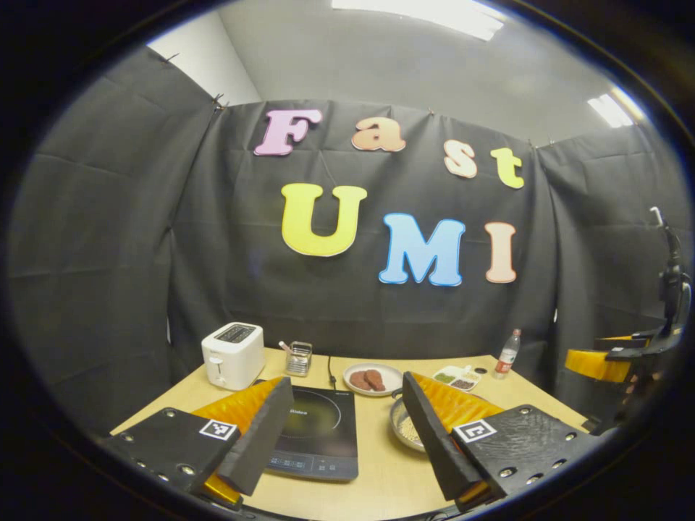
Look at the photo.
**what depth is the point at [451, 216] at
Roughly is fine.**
Approximately 39 in.

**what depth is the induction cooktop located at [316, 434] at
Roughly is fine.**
Approximately 14 in.

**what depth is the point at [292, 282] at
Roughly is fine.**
Approximately 37 in.

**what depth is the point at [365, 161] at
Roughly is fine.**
Approximately 38 in.

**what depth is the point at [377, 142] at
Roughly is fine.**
Approximately 38 in.

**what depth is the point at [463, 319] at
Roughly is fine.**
Approximately 38 in.

